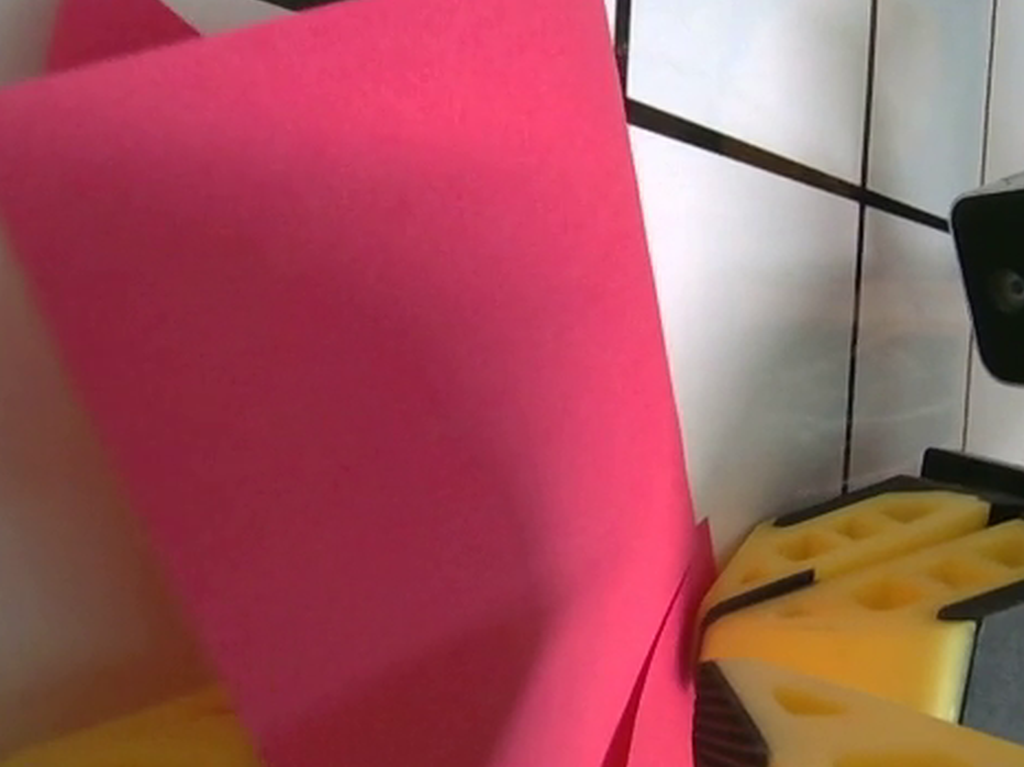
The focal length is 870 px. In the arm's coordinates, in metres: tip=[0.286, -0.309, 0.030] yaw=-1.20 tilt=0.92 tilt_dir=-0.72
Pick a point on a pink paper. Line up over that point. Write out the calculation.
Pink paper: at (332, 249)
Spot straight below the gripper: (392, 646)
Gap right in the picture ≈ -0.018 m
Gap up in the picture ≈ 0.047 m
Picture right, in the arm's axes = (cos(yaw), sin(yaw)) = (cos(-1.20), sin(-1.20)) = (0.362, -0.932)
Picture up, in the arm's axes = (-sin(yaw), cos(yaw)) = (0.932, 0.362)
Move = gap right × picture right + gap up × picture up = -0.018 × (0.362, -0.932) + 0.047 × (0.932, 0.362) = (0.037, 0.034) m
New position = tip + move = (0.286, -0.309) + (0.037, 0.034) = (0.323, -0.275) m
Length of the move = √(0.037² + 0.034²) = 0.050 m
Lined up before moving (within 0.02 m)? 0.050 ≥ 0.02, so no
